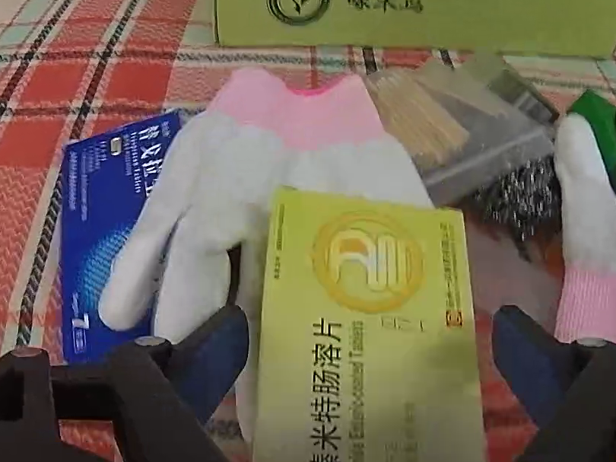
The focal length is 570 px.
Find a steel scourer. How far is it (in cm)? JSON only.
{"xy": [510, 195], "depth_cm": 22.6}
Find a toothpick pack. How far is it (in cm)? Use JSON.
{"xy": [423, 119], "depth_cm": 25.3}
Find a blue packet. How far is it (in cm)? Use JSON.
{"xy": [104, 211], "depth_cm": 19.7}
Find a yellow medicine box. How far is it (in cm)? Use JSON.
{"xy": [369, 309], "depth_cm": 14.7}
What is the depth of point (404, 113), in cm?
25.8
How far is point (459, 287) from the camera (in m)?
0.156
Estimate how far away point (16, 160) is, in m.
0.231
